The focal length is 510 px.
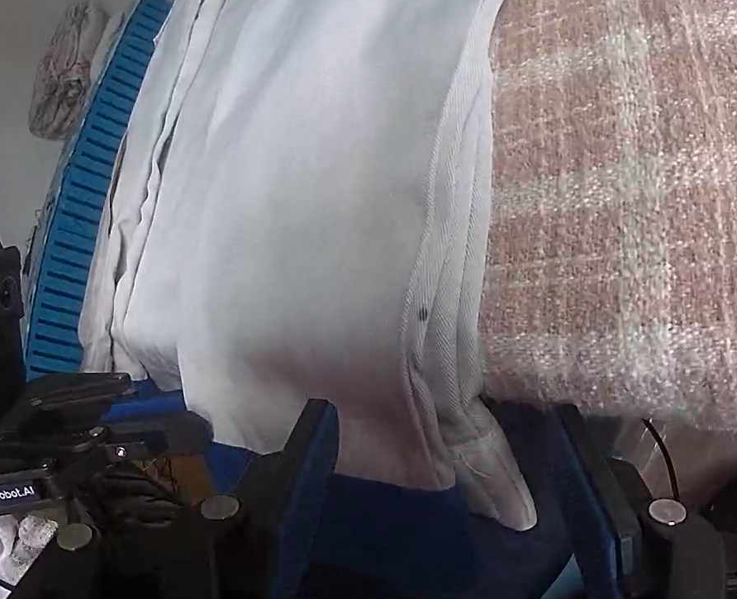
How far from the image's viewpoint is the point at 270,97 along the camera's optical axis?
22.4 cm

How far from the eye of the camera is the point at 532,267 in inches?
4.85

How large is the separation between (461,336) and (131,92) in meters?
2.274

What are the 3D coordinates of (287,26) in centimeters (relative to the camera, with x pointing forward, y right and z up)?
(24.6, -4.8, 14.8)

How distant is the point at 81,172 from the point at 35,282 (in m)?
0.475

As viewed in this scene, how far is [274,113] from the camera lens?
8.60 inches

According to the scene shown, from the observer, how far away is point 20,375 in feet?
0.738

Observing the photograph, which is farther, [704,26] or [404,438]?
[404,438]

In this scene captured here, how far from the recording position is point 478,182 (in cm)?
13.8

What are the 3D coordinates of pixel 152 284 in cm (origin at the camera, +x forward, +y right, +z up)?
(33.3, -15.2, 0.9)

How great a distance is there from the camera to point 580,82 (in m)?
0.123

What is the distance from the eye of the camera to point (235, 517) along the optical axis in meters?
0.079

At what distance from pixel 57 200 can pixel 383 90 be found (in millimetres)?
2006

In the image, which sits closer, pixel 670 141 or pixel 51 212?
pixel 670 141

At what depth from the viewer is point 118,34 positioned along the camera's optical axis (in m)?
1.940

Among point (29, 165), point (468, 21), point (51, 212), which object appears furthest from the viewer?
point (29, 165)

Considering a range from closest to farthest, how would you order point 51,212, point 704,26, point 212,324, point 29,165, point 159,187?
1. point 704,26
2. point 212,324
3. point 159,187
4. point 51,212
5. point 29,165

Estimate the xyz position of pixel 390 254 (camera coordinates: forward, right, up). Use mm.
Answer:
(154, 7, 14)

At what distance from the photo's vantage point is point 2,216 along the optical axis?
86.49 inches

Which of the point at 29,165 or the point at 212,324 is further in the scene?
the point at 29,165

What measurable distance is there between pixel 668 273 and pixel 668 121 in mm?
39

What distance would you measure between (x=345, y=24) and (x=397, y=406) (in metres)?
0.157

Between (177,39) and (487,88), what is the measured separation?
38.2cm
